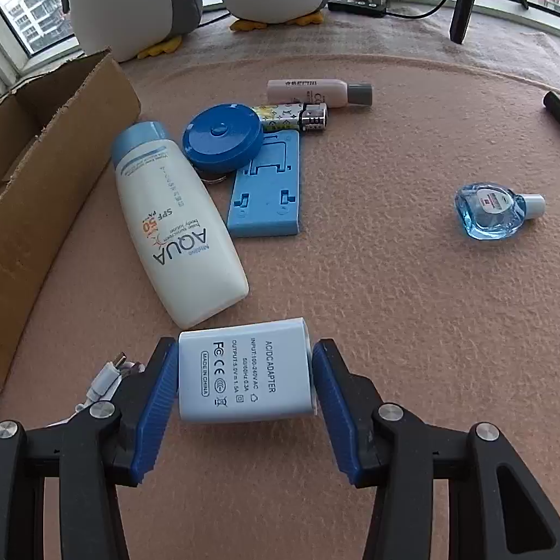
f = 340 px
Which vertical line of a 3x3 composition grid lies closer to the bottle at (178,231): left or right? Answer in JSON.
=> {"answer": "left"}
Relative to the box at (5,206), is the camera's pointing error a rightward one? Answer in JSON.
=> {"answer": "yes"}
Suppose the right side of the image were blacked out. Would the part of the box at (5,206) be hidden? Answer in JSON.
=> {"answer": "no"}
